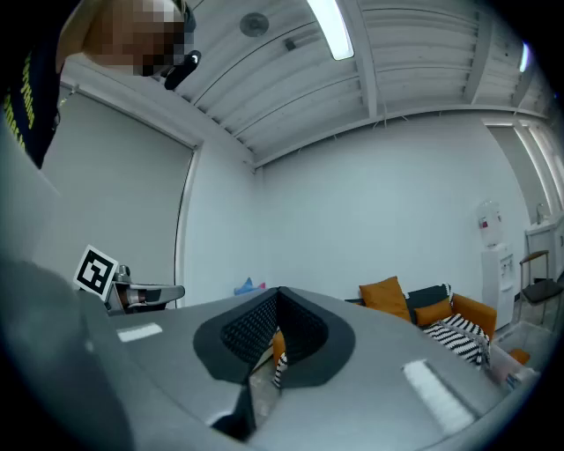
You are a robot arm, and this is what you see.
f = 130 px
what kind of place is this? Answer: a white-walled indoor room
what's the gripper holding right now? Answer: nothing that i can see
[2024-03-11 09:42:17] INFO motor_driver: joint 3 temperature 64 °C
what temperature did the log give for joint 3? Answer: 64 °C
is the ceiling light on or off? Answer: the ceiling light is on.
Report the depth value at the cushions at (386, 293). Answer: 0.946 meters
